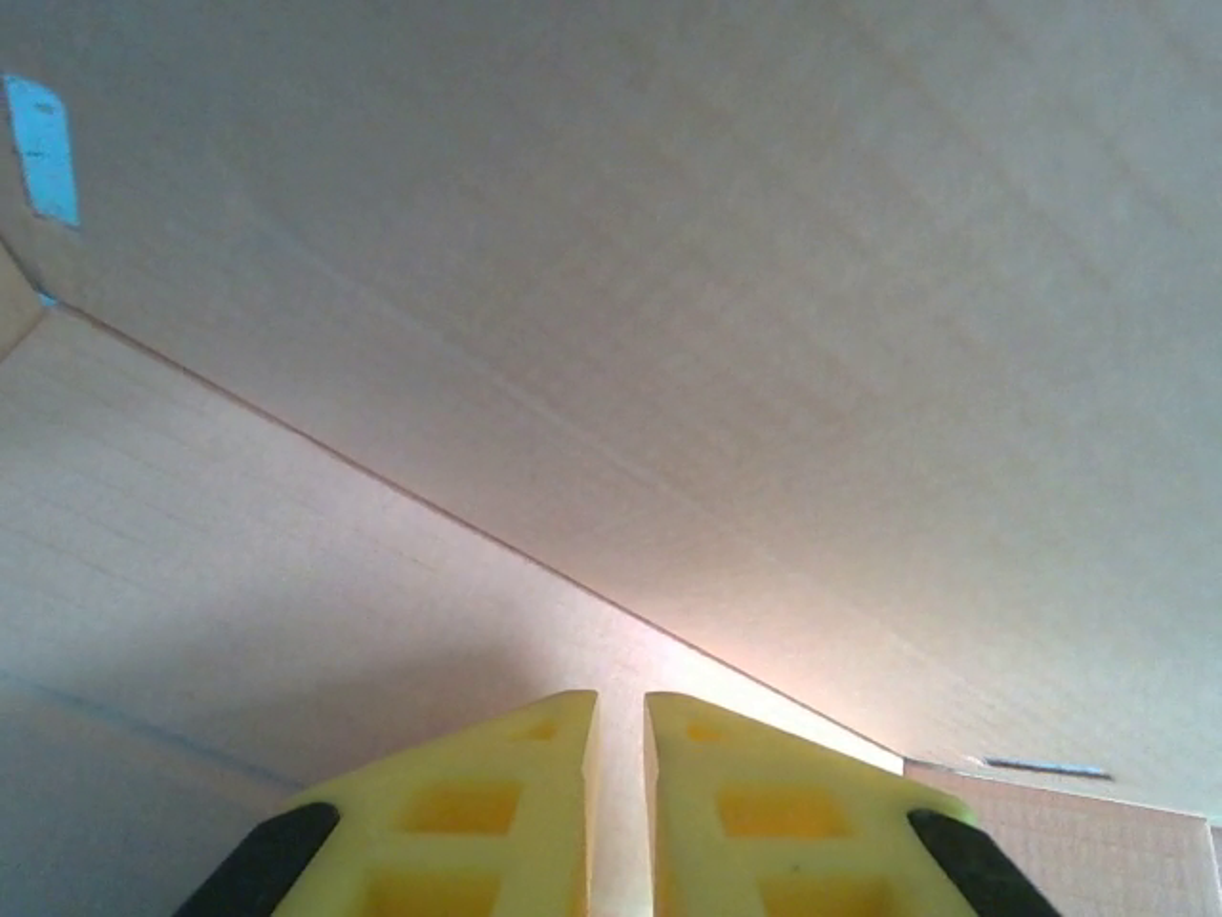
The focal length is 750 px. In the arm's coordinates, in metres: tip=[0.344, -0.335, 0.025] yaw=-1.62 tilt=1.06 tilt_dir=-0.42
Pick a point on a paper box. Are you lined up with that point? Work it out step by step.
Paper box: at (726, 287)
Spot straight below the gripper: (585, 737)
Gap right in the image ≈ -0.025 m, ignoring height (the point only appears right of the landing spot because of the viewpoint)
Gap up in the image ≈ 0.021 m
Image right, in the arm's axes = (cos(yaw), sin(yaw)) = (cos(-1.62), sin(-1.62)) = (-0.049, -0.999)
Image up, in the arm's axes = (-sin(yaw), cos(yaw)) = (0.999, -0.049)
Move = gap right · image right + gap up · image up = -0.025 · (-0.049, -0.999) + 0.021 · (0.999, -0.049) = (0.022, 0.024) m
Goal = tip + move = (0.344, -0.335) + (0.022, 0.024) = (0.366, -0.311) m
Distance to move = √(0.022² + 0.024²) = 0.033 m
Lined up (within 0.02 m)? 0.033 ≥ 0.02, so no
